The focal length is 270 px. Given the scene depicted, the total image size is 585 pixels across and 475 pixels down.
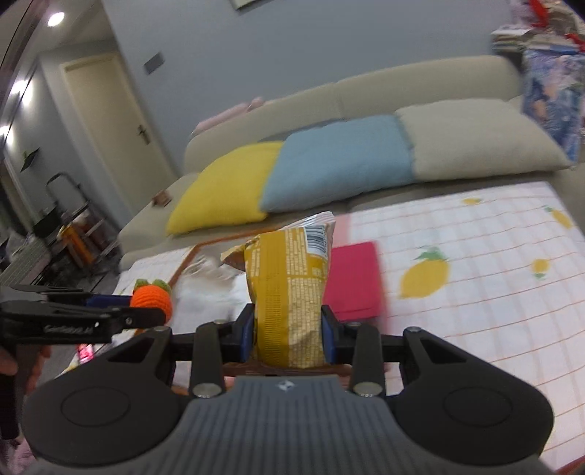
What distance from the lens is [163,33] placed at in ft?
3.868

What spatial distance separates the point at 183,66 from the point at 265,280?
174.7cm

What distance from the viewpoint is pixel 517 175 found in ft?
1.551

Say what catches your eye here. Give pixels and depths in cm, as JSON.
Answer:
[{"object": "yellow bag", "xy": [288, 292], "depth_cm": 13.0}]

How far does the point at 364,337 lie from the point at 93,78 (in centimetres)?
326.2

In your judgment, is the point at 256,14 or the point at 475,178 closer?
the point at 475,178

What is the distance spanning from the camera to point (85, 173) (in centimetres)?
194.8

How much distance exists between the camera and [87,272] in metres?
2.248

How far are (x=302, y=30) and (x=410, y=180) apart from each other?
1.096m

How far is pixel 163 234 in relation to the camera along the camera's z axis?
100.1 centimetres

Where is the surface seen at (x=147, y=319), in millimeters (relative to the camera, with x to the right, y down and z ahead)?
(-114, 58, 195)

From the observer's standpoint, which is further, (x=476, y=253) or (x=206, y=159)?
(x=206, y=159)

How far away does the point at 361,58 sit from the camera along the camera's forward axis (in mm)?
1110

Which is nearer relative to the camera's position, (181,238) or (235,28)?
(181,238)

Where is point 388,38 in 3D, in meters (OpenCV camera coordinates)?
(0.495, -1.039, 1.004)

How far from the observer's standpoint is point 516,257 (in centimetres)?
32.6

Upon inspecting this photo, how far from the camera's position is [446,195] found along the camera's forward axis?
532 mm

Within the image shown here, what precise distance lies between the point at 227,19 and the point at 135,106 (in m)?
1.998
